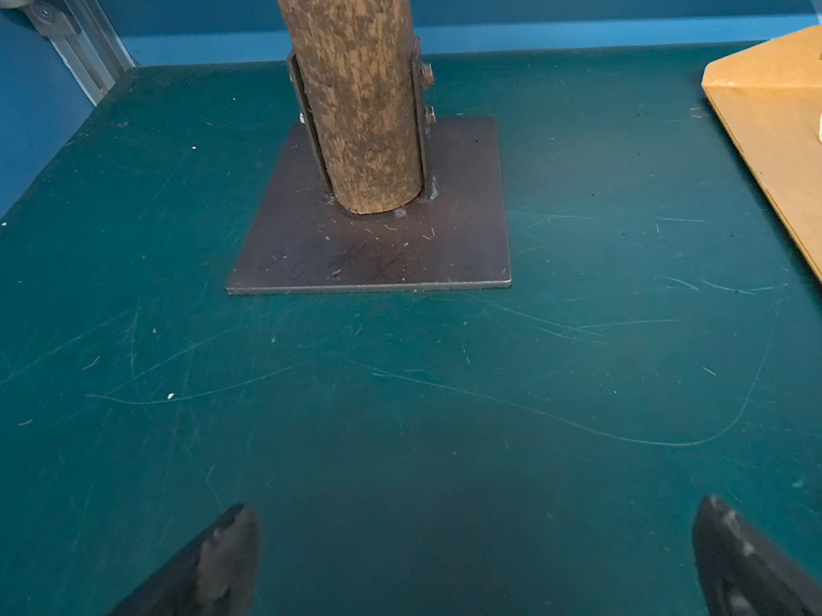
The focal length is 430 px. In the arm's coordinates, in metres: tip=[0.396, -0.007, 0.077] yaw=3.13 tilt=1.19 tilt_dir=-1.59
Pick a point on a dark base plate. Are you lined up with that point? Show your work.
Dark base plate: pixel (437, 245)
Spot straight below the gripper: (475, 567)
Offset right in the image ≈ -0.019 m
Offset up in the image ≈ 0.136 m
Image right, in the arm's axes = (cos(yaw), sin(yaw)) = (cos(3.13), sin(3.13)) = (-1.000, 0.012)
Image up, in the arm's axes = (-sin(yaw), cos(yaw)) = (-0.012, -1.000)
Move = offset right * image right + offset up * image up = -0.019 * (-1.000, 0.012) + 0.136 * (-0.012, -1.000) = (0.017, -0.136) m
Target = tip + move = (0.396, -0.007) + (0.017, -0.136) = (0.413, -0.143) m
Length of the move = sqrt(0.017^2 + (-0.136)^2) = 0.137 m
Lined up (within 0.02 m)? 0.137 >= 0.02, so no
